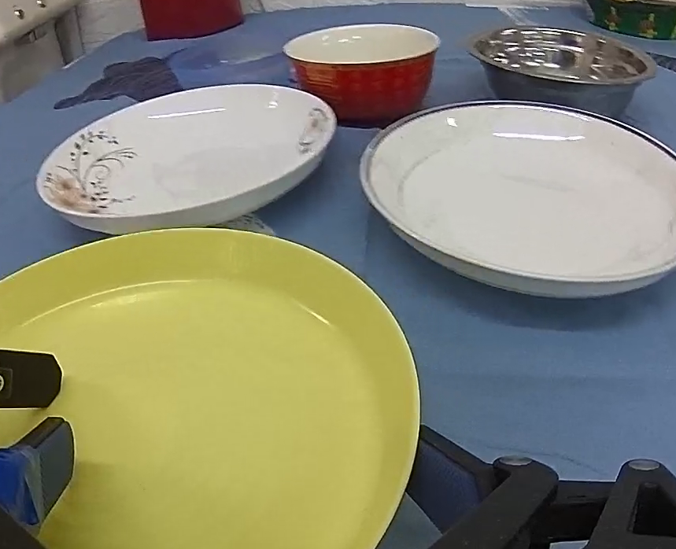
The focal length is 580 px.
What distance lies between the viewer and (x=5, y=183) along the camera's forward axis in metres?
0.388

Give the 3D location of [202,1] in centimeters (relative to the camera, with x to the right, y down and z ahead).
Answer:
(-16.6, -35.9, 69.8)

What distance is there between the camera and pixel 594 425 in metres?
0.190

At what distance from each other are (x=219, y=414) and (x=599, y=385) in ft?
0.459

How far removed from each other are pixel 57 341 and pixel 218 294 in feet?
0.189

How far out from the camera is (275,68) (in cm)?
53.0

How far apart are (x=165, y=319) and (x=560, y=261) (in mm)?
176

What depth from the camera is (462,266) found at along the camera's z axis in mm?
228

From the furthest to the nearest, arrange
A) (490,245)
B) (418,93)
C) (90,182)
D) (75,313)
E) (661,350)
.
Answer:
(418,93) → (90,182) → (490,245) → (661,350) → (75,313)

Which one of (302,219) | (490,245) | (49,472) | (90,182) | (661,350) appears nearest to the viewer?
(49,472)

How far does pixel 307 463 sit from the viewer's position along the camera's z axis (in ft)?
0.465

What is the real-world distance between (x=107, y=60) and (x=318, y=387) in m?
0.657

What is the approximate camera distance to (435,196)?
305mm

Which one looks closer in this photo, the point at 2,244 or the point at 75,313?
the point at 75,313

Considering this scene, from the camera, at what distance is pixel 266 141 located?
1.213ft

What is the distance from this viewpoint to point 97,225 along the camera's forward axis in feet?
0.915

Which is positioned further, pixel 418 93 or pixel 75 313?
pixel 418 93

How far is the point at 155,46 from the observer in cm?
69.4

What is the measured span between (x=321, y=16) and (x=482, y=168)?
0.516 m

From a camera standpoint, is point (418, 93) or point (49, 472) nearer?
point (49, 472)

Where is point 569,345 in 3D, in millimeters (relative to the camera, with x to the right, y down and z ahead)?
(94, 28, 223)

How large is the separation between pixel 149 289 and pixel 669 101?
0.449 m

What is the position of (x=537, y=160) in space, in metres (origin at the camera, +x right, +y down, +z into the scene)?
(0.117, -0.065, 0.324)
